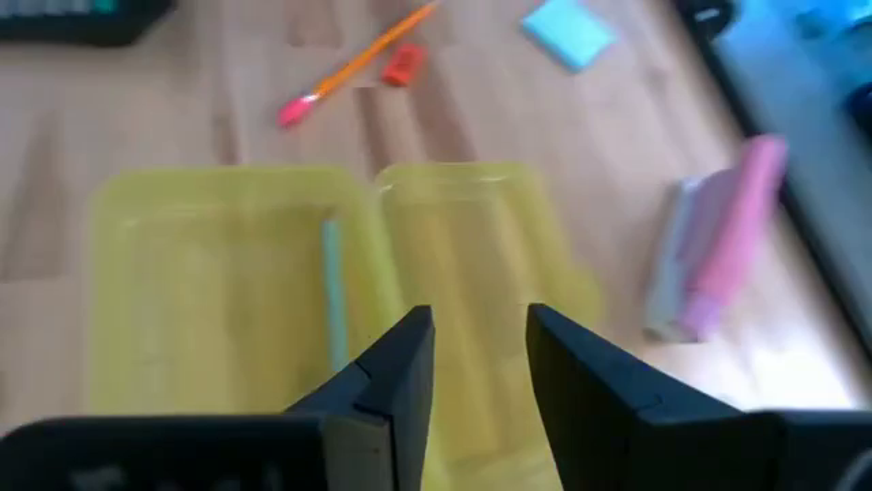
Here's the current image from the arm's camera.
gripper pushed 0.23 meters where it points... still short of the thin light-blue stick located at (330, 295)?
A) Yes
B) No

B

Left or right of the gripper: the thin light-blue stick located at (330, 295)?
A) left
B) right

A

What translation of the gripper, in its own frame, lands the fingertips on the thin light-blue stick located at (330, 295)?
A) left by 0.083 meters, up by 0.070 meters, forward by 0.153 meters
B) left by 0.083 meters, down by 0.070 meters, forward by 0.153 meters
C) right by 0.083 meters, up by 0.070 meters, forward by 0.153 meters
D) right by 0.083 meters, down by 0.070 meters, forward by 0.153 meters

B

